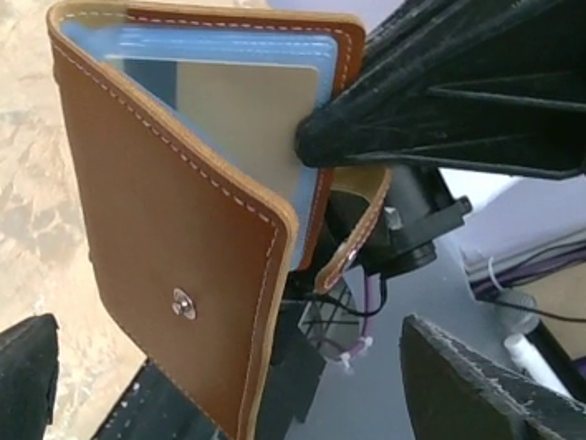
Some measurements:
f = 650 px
<question>So how far away from us is the surface at 237,404 in this picture in inches? Digits only.</question>
<answer>6.5</answer>
<question>Along the viewing direction, how far away is the surface at 37,412 in inches? Digits only.</question>
<answer>5.3</answer>
<question>Which one is less deep in the scene, the surface at 156,220 or the surface at 480,273?</question>
<answer>surface at 156,220</answer>
